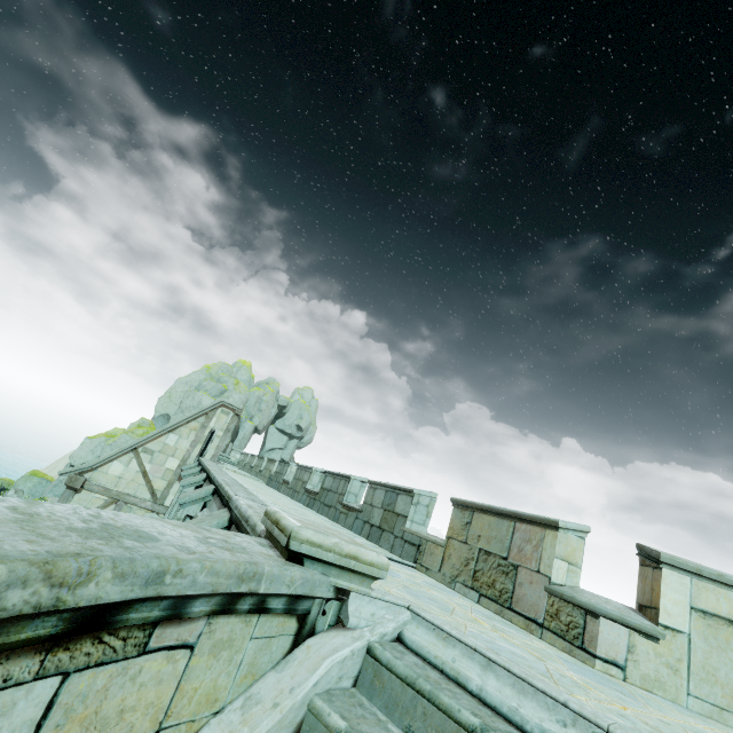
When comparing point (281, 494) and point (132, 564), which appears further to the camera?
point (281, 494)

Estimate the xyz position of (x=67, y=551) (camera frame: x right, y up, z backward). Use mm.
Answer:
(-1174, -725, -1437)

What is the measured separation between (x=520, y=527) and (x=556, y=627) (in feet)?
4.28

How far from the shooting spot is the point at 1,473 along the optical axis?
2950 inches

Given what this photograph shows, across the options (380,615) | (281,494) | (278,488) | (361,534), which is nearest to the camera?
(380,615)

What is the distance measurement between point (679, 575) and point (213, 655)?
511 centimetres

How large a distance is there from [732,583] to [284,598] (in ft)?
16.6

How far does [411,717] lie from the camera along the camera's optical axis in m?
2.31

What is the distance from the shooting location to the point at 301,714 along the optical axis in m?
2.28

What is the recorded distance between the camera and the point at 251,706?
7.11ft

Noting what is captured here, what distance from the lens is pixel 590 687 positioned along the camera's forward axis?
3.14 m

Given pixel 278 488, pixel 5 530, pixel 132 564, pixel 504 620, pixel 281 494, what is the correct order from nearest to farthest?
pixel 5 530 → pixel 132 564 → pixel 504 620 → pixel 281 494 → pixel 278 488

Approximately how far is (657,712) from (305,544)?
11.3 feet

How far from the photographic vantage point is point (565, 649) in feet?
14.3

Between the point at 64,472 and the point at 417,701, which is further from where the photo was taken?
the point at 64,472

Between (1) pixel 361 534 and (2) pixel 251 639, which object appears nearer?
(2) pixel 251 639

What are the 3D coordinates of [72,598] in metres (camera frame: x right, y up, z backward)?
(-1.10, -0.87, -1.37)

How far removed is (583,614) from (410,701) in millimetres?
3146

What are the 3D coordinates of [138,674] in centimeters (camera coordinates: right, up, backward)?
(-117, -157, -187)

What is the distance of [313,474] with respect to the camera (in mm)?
14711

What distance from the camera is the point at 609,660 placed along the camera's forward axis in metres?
4.05

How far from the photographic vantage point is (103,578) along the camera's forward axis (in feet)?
4.82

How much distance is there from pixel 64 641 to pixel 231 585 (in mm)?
804
